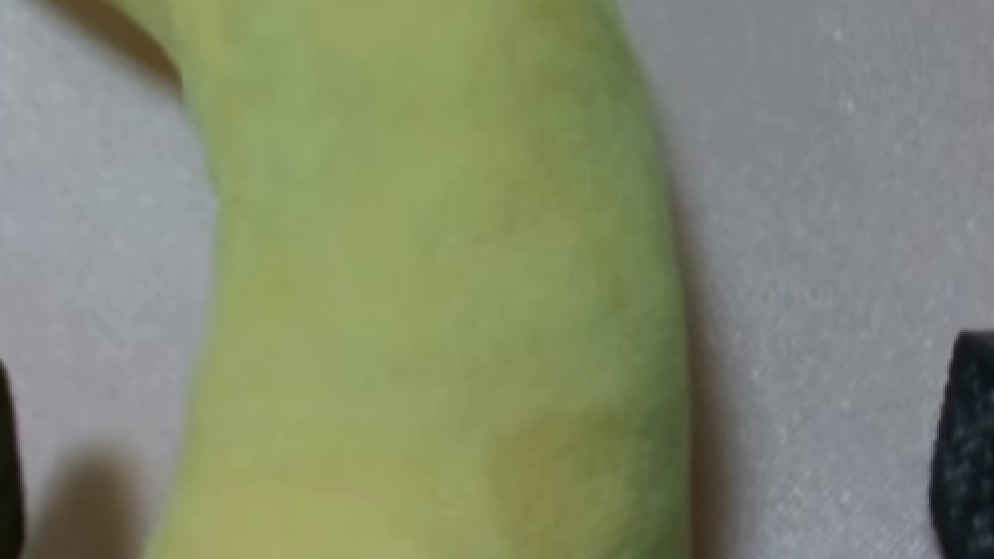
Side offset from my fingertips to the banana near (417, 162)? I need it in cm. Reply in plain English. It comes to 0.4 cm to the left.
